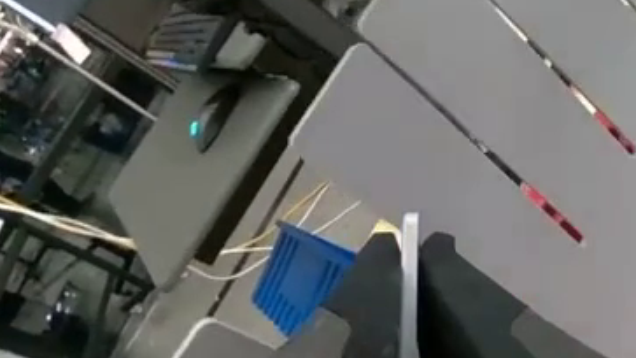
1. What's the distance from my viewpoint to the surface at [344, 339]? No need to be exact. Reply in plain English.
From the lens, the surface at [344, 339] is about 7 centimetres away.
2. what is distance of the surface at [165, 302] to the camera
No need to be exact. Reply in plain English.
The estimated depth of the surface at [165, 302] from the camera is 314 centimetres.
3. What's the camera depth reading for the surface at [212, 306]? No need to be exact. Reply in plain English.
The surface at [212, 306] has a depth from the camera of 272 centimetres.
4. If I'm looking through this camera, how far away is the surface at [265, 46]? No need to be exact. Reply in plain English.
Measured from the camera, the surface at [265, 46] is 81 centimetres away.
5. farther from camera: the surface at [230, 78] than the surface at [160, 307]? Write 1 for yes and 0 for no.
0
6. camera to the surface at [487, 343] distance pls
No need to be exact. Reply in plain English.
Looking through the camera, the surface at [487, 343] is about 6 centimetres away.
